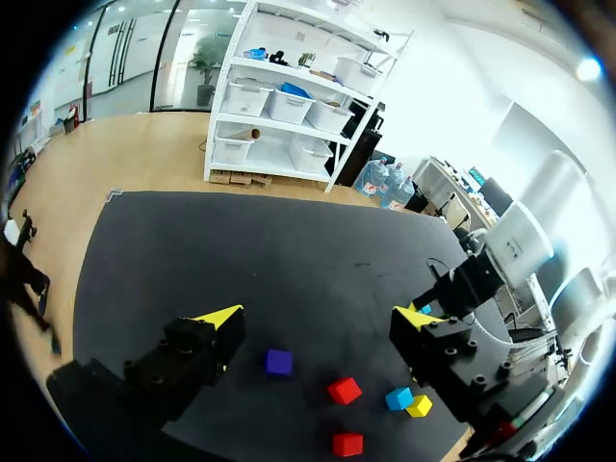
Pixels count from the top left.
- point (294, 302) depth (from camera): 296 mm
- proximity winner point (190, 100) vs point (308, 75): point (308, 75)
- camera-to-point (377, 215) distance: 569 mm
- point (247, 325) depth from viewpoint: 243 mm
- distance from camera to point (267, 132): 1679 mm
